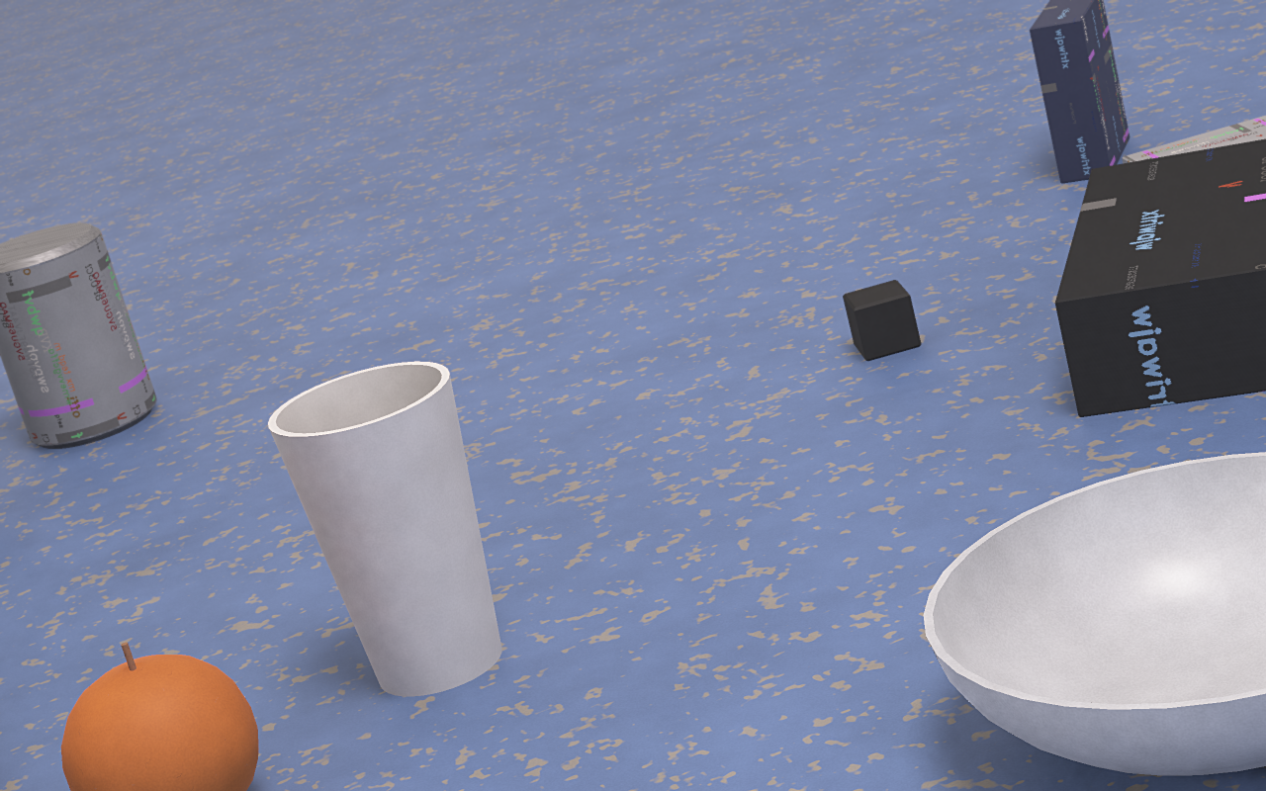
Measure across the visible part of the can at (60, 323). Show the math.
True size ~ 12.3 cm
Opposite edges: (30, 232), (99, 439)
Apparent size = sqrt((99 - 30)**2 + (439 - 232)**2) = 218 px
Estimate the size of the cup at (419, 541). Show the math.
True size ~ 12.7 cm
Opposite edges: (348, 375), (477, 676)
Apparent size = sqrt((477 - 348)**2 + (676 - 375)**2) = 327 px
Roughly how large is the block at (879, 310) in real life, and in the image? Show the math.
True size ~ 3.4 cm
Opposite edges: (872, 285), (891, 354)
Apparent size = sqrt((891 - 872)**2 + (354 - 285)**2) = 72 px
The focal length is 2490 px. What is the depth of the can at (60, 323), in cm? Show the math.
Depth = focal length * true size / apparent size = 2490 * 12.3 / 218 = 140.5 cm
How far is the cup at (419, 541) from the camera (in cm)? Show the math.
Depth = focal length * true size / apparent size = 2490 * 12.7 / 327 = 96.7 cm
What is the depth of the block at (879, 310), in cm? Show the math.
Depth = focal length * true size / apparent size = 2490 * 3.4 / 72 = 117.6 cm
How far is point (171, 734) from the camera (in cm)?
85.7
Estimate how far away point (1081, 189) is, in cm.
136.2
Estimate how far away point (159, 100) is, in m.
2.423
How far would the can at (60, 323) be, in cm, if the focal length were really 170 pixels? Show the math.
Depth = focal length * true size / apparent size = 170 * 12.3 / 218 = 9.6 cm
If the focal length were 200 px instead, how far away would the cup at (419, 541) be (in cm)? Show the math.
Depth = focal length * true size / apparent size = 200 * 12.7 / 327 = 7.8 cm
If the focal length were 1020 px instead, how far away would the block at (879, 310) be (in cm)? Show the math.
Depth = focal length * true size / apparent size = 1020 * 3.4 / 72 = 48.2 cm
